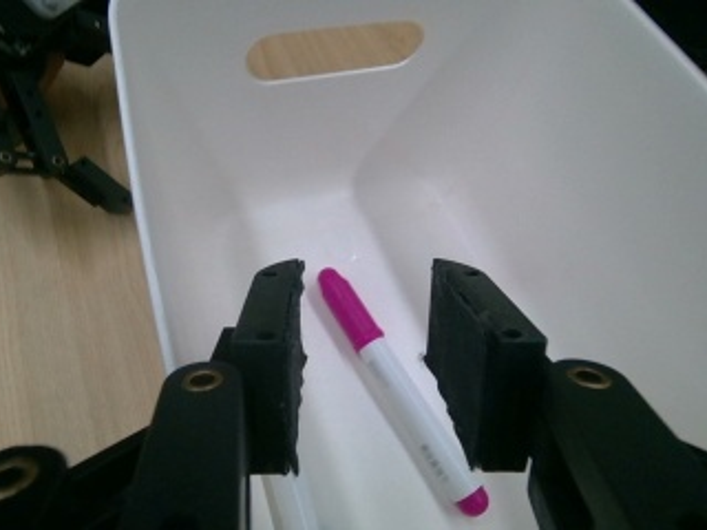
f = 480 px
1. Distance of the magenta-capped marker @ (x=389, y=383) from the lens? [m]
0.242 metres
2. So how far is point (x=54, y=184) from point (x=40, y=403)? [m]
0.125 metres
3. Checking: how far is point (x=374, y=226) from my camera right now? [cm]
28.5 centimetres
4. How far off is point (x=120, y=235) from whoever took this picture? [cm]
25.9 centimetres
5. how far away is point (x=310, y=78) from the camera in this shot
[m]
0.216 metres
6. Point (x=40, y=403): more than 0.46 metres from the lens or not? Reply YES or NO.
NO
